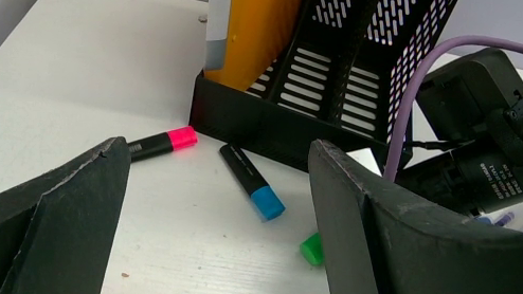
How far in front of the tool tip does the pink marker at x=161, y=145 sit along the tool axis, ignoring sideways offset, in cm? about 18.4cm
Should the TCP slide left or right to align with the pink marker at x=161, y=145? left
